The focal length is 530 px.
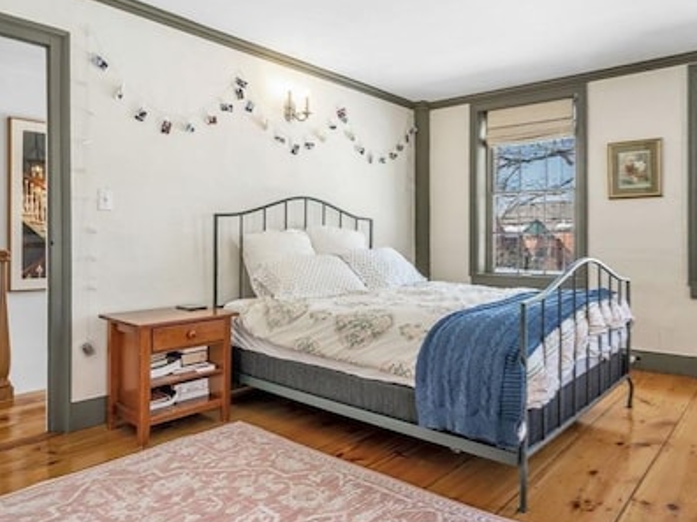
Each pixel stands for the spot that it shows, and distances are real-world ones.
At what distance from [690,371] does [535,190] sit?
1.85 m

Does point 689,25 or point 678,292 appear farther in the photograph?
point 678,292

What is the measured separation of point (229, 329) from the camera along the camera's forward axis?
303 centimetres

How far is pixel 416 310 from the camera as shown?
101 inches

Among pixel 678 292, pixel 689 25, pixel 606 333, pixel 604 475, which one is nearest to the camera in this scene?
pixel 604 475

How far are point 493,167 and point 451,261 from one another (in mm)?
963

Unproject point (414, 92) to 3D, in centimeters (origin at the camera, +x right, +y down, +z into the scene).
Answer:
(61, -155, 476)

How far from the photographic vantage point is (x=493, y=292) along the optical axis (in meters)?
3.30

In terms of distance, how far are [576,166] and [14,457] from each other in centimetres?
408

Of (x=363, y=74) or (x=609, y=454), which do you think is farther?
(x=363, y=74)

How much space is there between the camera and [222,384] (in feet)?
9.98

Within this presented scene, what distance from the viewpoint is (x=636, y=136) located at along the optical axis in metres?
3.81

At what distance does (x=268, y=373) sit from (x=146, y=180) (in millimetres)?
1324

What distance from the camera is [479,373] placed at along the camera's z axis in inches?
78.9

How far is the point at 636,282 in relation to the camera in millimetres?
3891

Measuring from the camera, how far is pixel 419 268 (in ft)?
16.9

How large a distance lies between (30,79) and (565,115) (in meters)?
4.34

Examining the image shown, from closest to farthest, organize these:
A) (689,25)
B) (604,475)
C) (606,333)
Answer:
(604,475), (606,333), (689,25)

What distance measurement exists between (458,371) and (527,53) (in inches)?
104

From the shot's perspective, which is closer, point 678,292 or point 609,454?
point 609,454

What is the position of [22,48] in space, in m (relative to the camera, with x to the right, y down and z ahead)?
(-2.29, -1.51, 3.91)

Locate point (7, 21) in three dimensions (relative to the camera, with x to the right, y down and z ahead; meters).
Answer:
(-1.62, -1.15, 2.65)

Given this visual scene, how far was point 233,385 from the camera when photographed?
3.39 metres
